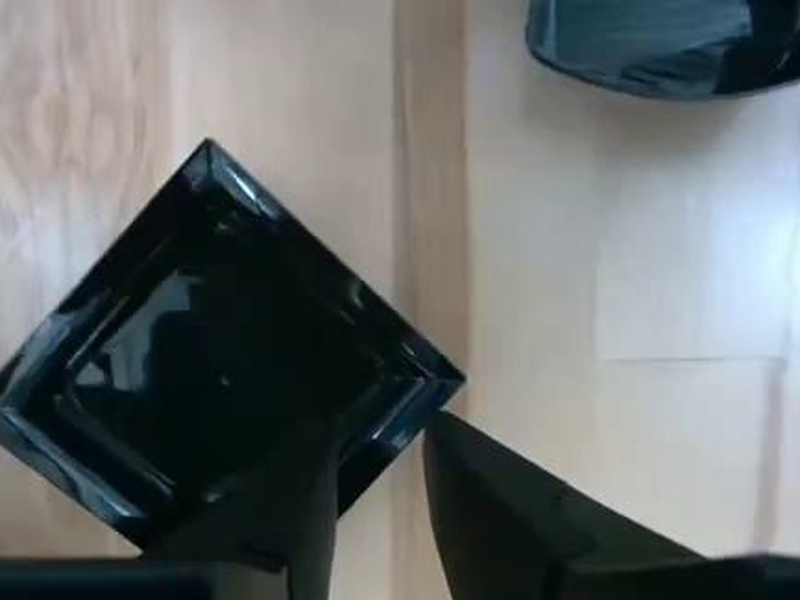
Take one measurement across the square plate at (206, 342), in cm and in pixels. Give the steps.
True span ≈ 7.2 cm
Edges: (99, 519), (336, 259)
Span in pixels = √((336 - 99)² + (519 - 259)²) = 352 px
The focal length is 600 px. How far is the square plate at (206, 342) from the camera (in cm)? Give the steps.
Depth = focal length × true span / span in pixels = 600 × 7.2 / 352 = 12.3 cm
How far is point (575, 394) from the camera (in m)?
0.133
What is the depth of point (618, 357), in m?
0.133
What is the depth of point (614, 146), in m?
0.128
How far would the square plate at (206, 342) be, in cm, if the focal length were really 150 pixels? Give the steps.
Depth = focal length × true span / span in pixels = 150 × 7.2 / 352 = 3.1 cm
